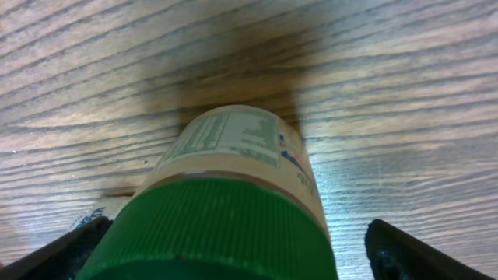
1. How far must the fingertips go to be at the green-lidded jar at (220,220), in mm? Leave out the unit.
50
